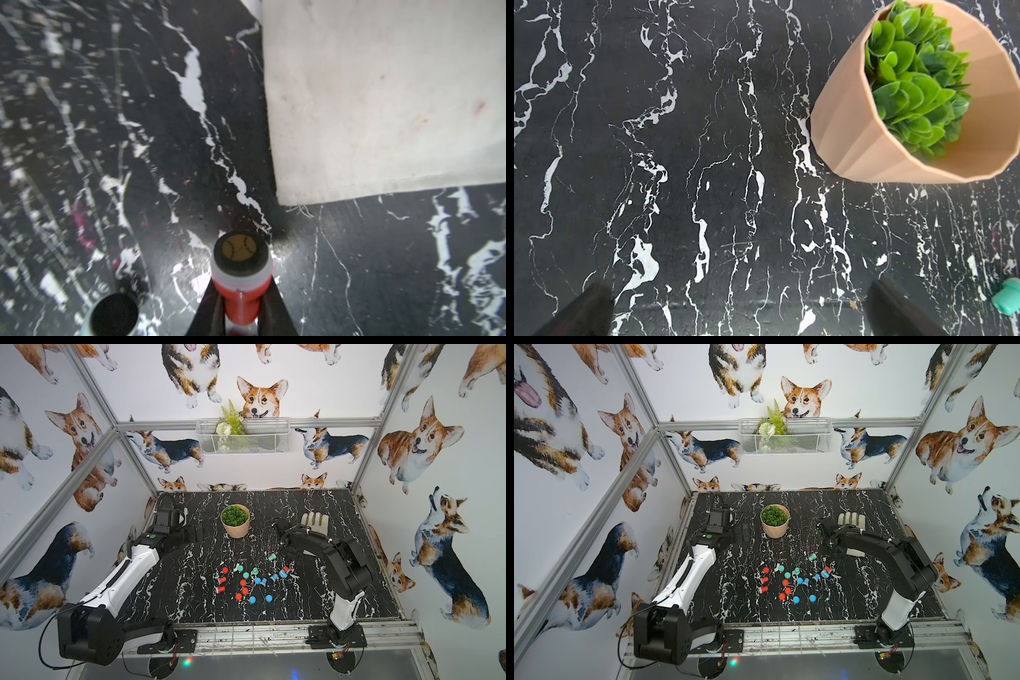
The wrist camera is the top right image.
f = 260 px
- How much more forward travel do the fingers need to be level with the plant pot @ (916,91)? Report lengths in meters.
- 0.112 m.
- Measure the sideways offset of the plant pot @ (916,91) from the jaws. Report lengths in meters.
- Maybe 0.118 m right.
